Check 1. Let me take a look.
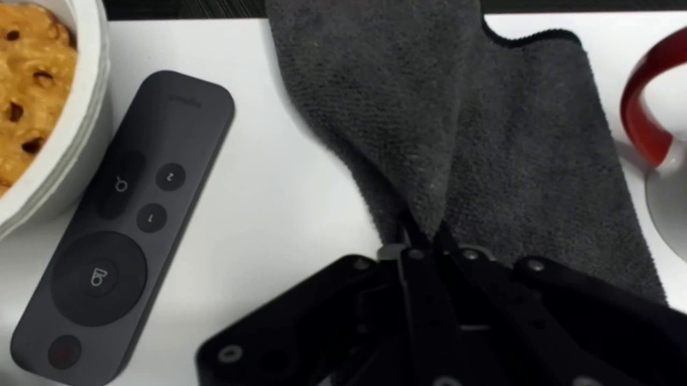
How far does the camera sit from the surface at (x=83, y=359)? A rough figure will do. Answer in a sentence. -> The range from the camera to the surface at (x=83, y=359) is 157mm.
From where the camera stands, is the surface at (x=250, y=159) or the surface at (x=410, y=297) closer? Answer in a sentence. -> Weighing the surface at (x=250, y=159) against the surface at (x=410, y=297) for camera distance, the nearer is the surface at (x=410, y=297).
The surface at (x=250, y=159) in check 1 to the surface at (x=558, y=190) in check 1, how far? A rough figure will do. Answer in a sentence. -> A straight line from the surface at (x=250, y=159) in check 1 to the surface at (x=558, y=190) in check 1 would be 143mm long.
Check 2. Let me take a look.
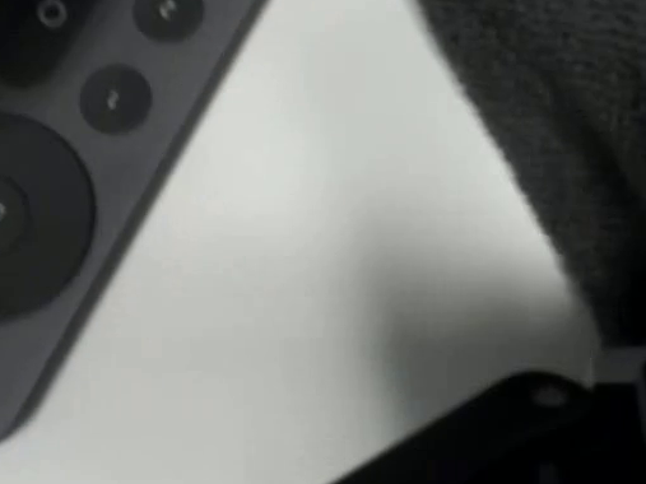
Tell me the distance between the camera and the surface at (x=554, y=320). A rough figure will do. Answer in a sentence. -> From the lens, the surface at (x=554, y=320) is about 173mm away.
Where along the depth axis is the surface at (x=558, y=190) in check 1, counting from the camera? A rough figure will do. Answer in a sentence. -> The range from the camera to the surface at (x=558, y=190) in check 1 is 182mm.
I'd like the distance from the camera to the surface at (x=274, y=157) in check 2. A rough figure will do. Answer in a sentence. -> The surface at (x=274, y=157) in check 2 appears at a camera distance of 184mm.
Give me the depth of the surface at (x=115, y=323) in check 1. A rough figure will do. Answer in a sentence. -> The range from the camera to the surface at (x=115, y=323) in check 1 is 161mm.
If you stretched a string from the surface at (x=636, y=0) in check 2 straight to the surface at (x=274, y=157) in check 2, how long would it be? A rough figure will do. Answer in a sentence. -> The distance of the surface at (x=636, y=0) in check 2 from the surface at (x=274, y=157) in check 2 is about 74mm.
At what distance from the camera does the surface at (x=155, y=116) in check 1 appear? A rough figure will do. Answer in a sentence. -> The surface at (x=155, y=116) in check 1 sits 183mm from the camera.
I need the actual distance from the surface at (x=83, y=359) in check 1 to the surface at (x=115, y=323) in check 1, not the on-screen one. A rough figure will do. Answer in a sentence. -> The distance separating the surface at (x=83, y=359) in check 1 and the surface at (x=115, y=323) in check 1 is roughly 17mm.
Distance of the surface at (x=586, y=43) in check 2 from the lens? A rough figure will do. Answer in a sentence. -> In camera coordinates, the surface at (x=586, y=43) in check 2 has a depth of 154mm.
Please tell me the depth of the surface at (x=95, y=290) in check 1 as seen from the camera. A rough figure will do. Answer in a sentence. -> The camera depth at the surface at (x=95, y=290) in check 1 is 163mm.
